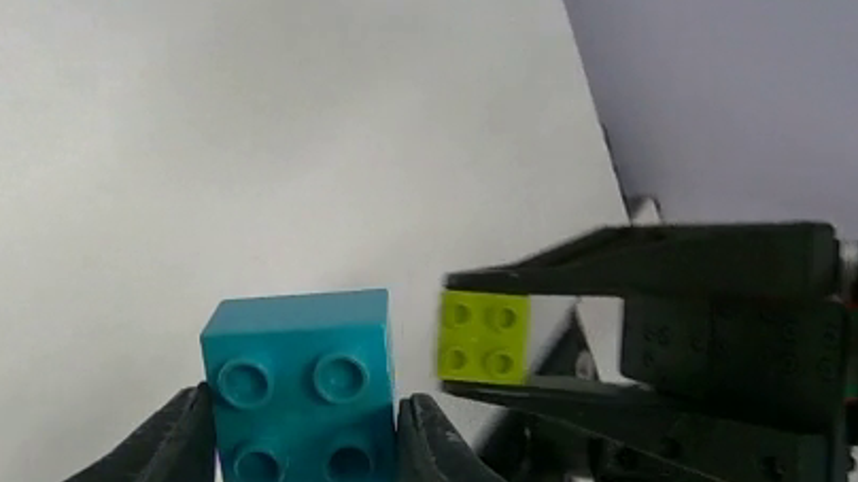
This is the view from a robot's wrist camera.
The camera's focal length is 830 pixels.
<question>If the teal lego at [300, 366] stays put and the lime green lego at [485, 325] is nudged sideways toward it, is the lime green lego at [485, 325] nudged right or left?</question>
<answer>left</answer>
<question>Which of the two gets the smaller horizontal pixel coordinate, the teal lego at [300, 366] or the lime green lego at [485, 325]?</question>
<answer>the teal lego</answer>
